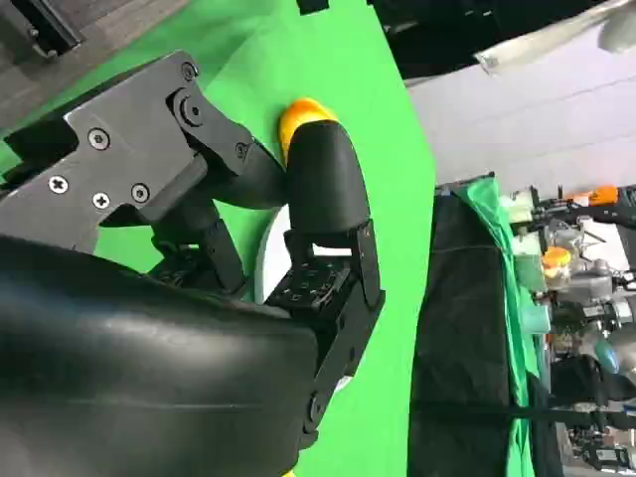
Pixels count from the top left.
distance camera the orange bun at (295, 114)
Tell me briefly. About 0.40 m.
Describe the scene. A black robotic gripper reaches over a bright covered surface, partly hiding a round white item and a rounded yellow-orange object. To the right, past a pale floor, there is a cluttered area with many assorted items.
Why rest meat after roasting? To help it keep its juices
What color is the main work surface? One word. Green
